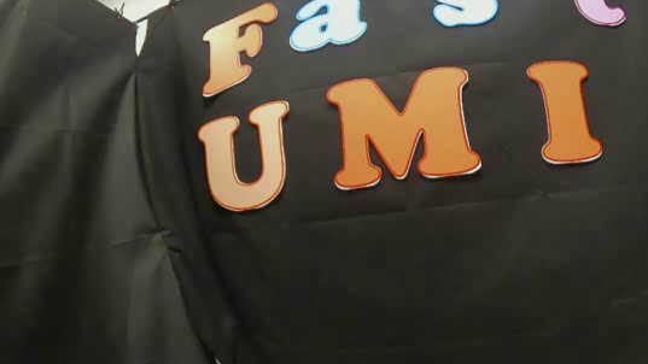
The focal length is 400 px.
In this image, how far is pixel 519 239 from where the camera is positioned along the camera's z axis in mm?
875

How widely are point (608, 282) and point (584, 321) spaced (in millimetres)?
133

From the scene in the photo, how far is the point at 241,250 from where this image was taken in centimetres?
120.0

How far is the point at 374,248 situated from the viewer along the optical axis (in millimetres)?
1013

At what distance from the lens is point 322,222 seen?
1.082m

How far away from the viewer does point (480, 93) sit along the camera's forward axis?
983 millimetres

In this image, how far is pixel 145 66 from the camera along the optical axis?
1.471 meters

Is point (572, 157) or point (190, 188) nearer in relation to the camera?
point (572, 157)

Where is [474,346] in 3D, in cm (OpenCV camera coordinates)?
(36.7, 48.4, 87.3)

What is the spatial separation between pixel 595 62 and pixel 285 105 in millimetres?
919

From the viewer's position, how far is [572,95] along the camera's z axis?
0.888 meters

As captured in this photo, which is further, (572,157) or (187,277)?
(187,277)

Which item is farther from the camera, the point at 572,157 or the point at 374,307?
the point at 374,307

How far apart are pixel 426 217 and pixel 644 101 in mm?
722

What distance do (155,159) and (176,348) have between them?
0.720m

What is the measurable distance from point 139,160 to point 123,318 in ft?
1.976

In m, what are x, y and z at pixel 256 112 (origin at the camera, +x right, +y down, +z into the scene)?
(-0.225, -0.252, 1.239)

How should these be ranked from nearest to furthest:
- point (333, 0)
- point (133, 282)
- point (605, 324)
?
point (605, 324)
point (133, 282)
point (333, 0)

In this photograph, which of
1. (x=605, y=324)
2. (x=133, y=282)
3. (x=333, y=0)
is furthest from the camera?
(x=333, y=0)

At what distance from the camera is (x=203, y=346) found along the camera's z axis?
1.127 metres

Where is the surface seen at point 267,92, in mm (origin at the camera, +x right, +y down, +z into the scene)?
(-198, -330, 1249)

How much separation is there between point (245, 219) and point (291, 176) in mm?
215

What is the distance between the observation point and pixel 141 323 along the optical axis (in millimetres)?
1048
